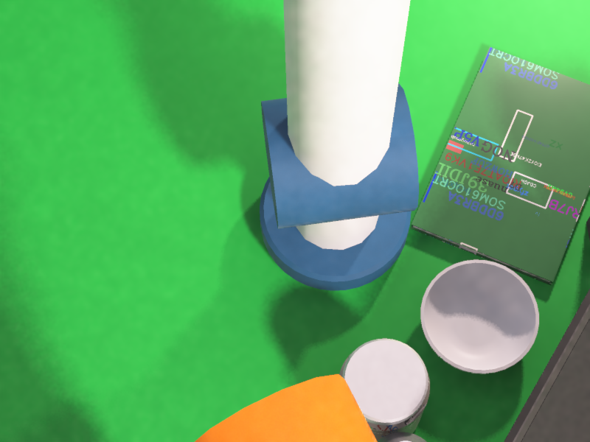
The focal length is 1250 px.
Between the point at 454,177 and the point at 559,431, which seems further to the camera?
the point at 454,177

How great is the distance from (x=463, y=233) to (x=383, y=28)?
0.43 metres

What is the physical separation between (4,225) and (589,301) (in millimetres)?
557

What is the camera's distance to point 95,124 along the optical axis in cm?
123.2

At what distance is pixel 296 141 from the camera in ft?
3.17

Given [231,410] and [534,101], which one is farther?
[534,101]

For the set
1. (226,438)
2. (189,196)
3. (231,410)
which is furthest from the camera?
(189,196)

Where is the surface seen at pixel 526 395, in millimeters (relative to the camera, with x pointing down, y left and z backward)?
(158, -209, -1133)

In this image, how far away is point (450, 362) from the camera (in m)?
1.11

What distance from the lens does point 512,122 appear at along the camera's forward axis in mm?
1217

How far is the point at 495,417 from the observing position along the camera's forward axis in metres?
1.13

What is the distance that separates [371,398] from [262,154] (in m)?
0.30

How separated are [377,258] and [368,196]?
0.472 ft

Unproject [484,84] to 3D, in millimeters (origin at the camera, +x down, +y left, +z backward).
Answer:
(-135, -187, -1232)

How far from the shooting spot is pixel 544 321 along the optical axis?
1157 millimetres

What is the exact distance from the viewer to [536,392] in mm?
944

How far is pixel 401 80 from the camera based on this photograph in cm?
124.6
